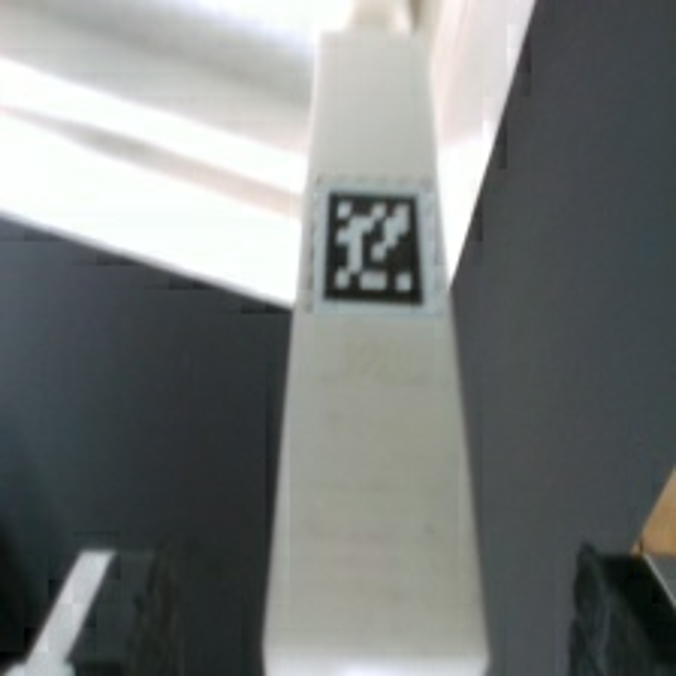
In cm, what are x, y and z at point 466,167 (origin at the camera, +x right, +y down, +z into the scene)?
(4.4, -3.3, 16.9)

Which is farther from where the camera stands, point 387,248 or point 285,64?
point 285,64

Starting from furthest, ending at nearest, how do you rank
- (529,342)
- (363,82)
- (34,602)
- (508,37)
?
(34,602)
(529,342)
(508,37)
(363,82)

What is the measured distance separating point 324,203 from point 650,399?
23.5 cm

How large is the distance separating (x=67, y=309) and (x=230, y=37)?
0.111 meters

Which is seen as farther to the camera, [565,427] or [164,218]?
[565,427]

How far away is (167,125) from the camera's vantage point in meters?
0.161

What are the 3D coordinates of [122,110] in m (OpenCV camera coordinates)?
(-0.073, -0.041, 0.159)

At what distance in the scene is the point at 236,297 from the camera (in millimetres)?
219

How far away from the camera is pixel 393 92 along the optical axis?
0.117m

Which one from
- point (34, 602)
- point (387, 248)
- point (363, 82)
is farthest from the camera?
point (34, 602)

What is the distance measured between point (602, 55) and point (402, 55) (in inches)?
4.16

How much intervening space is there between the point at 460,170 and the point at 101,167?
123 mm

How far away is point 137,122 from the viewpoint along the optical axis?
0.522ft

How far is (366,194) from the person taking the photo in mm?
101

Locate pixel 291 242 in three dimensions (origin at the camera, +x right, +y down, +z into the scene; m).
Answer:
(-0.019, -0.018, 0.173)

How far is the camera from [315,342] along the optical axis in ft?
0.280

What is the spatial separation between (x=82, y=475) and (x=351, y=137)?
8.57 inches

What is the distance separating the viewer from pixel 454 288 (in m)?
0.223

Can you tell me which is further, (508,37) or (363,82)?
(508,37)

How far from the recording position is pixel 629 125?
0.196 meters

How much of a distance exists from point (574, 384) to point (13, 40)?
0.258 meters

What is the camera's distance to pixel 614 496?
0.946ft
